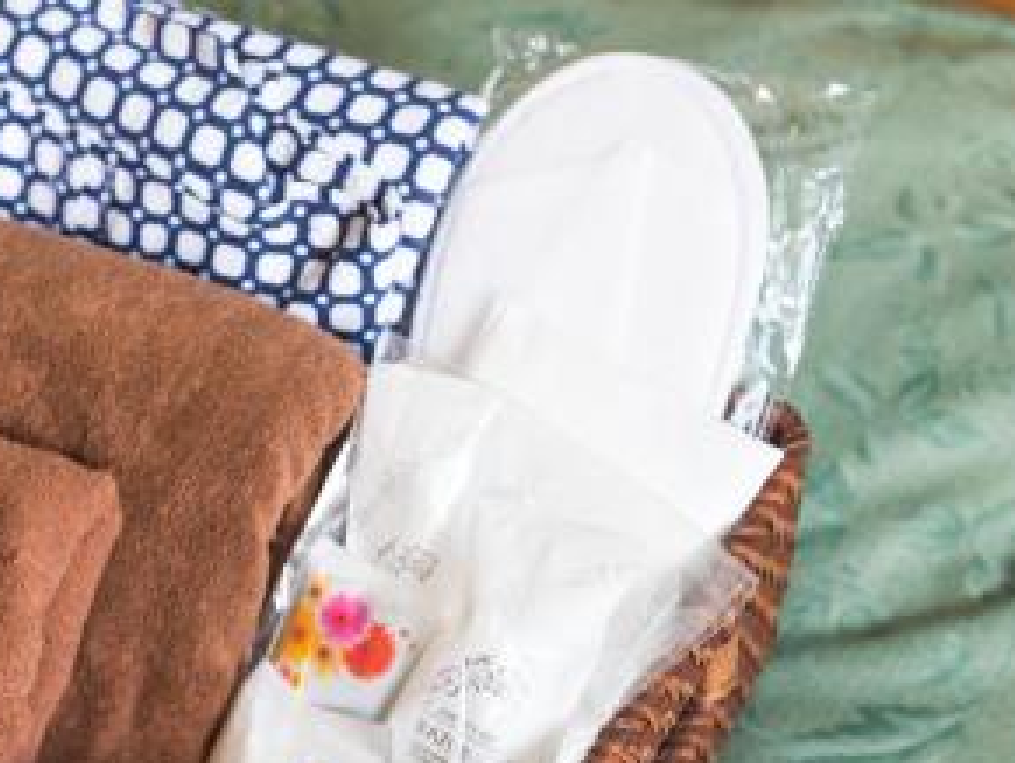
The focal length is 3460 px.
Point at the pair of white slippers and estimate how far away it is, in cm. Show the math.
Pixel: (614, 267)
Endpoints: (568, 68), (715, 533)
Span in the image = √((715 - 568)² + (533 - 68)²) = 488 px
Physical span ≈ 16.8 cm
Distance = focal length · physical span / span in the image = 3460 · 16.8 / 488 = 119.1 cm
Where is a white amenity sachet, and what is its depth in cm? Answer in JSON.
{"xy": [481, 638], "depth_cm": 112.4}
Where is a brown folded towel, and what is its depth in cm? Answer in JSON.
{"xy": [36, 386], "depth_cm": 116.4}
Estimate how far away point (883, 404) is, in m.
1.291
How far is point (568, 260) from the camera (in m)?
1.192
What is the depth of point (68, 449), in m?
1.162
